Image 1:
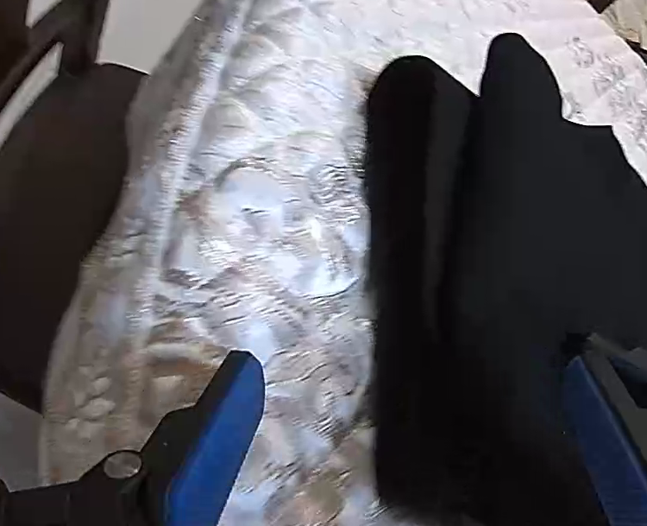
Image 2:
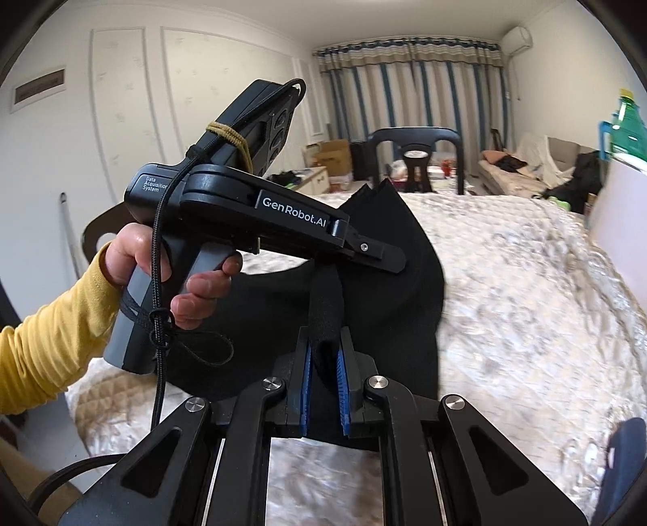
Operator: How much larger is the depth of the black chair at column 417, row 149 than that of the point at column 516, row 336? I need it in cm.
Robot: about 65.0 cm
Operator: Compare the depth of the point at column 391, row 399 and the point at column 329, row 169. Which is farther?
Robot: the point at column 329, row 169
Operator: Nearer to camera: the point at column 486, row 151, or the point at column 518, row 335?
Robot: the point at column 518, row 335
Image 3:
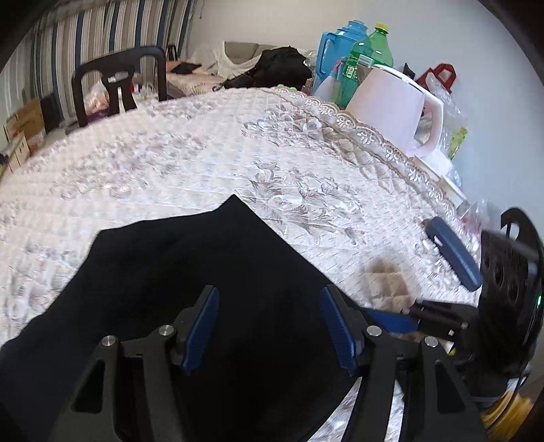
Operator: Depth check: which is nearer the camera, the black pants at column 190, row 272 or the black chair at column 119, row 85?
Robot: the black pants
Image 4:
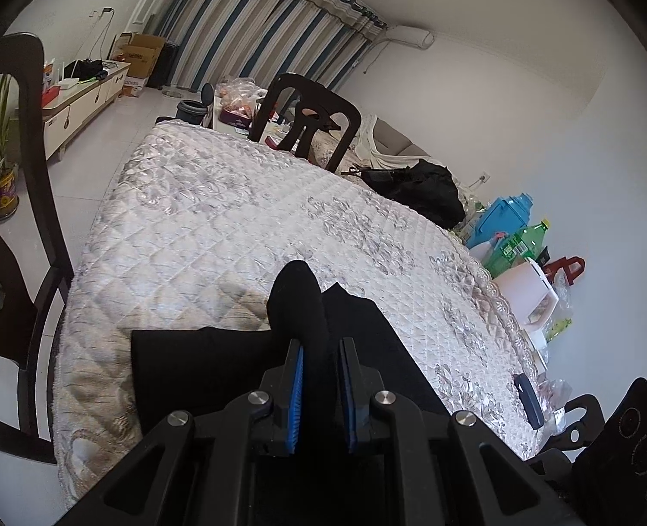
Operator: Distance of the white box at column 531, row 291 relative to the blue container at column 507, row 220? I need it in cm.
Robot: about 37.0 cm
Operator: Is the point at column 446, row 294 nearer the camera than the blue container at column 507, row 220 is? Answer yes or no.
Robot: yes
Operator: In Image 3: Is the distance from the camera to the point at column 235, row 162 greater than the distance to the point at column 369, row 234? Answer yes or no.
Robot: yes
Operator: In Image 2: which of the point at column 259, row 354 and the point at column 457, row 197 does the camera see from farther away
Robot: the point at column 457, row 197
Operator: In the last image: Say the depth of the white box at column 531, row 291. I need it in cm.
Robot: about 50.2 cm
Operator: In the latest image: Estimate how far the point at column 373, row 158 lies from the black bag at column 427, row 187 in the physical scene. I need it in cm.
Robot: about 117.6 cm
